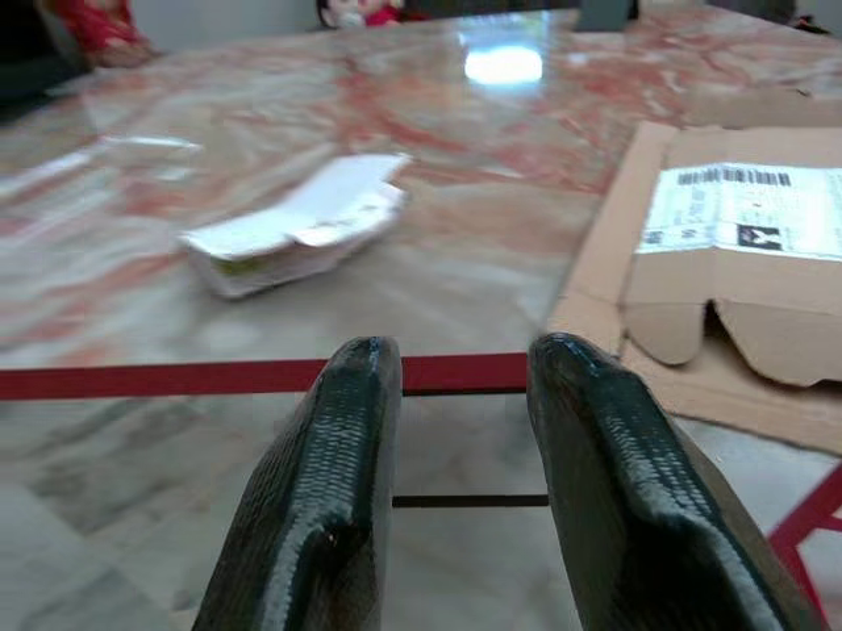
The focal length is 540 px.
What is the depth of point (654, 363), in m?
0.19
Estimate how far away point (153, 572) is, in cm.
90.2
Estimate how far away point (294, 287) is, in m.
0.26
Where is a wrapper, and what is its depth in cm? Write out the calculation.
Location: (297, 224)
Edges: (201, 277), (393, 185)
Size in pixels = sqrt((393 - 201)^2 + (277 - 185)^2) = 213 px
Real size ≈ 10.8 cm
Distance from the camera = focal length * real size / size in pixels = 540 * 10.8 / 213 = 27.4 cm
